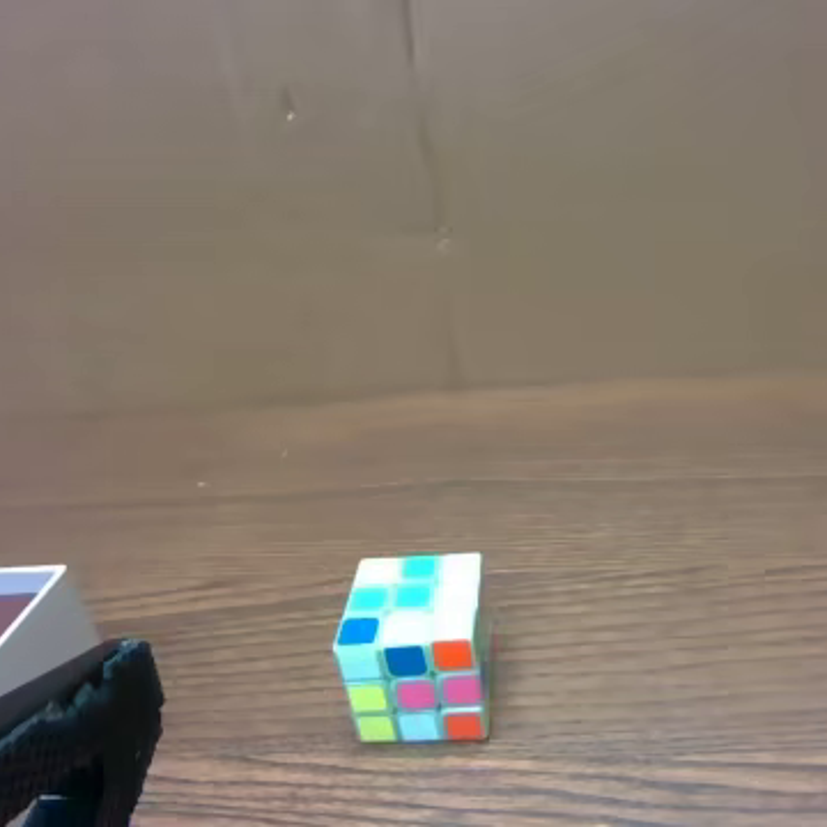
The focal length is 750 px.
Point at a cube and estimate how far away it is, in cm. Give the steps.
Position in the image: (412, 635)
Edges: (411, 557), (411, 740)
Size in the image = 740 - 557 = 183 px
True size: about 7.8 cm
Distance from the camera = focal length * true size / size in the image = 750 * 7.8 / 183 = 32.0 cm
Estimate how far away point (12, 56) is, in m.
0.555
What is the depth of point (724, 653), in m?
0.348
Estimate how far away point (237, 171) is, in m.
0.579
